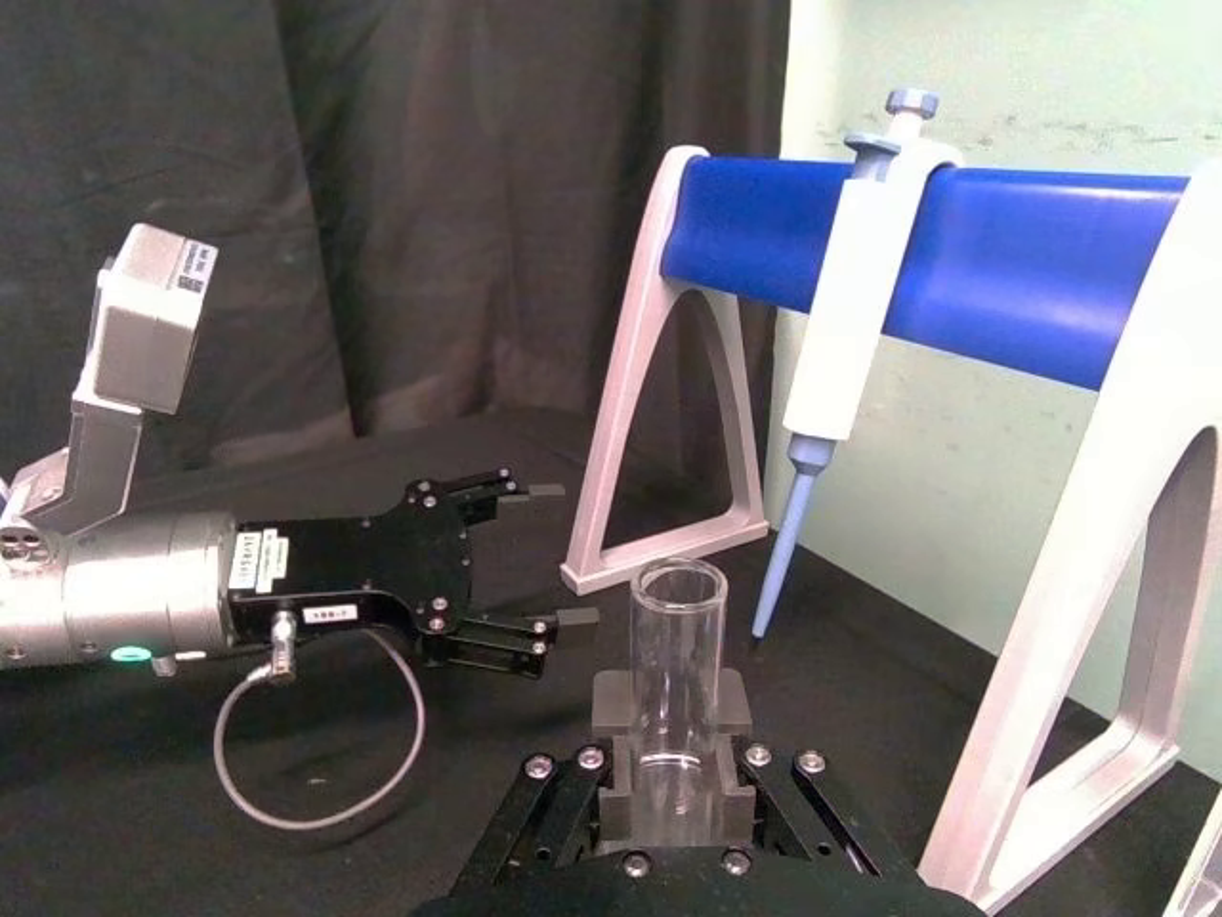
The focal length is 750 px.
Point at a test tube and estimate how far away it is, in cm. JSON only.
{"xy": [676, 591], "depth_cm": 14.8}
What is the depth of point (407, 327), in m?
0.729
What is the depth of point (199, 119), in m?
0.575
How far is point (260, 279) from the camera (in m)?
0.641
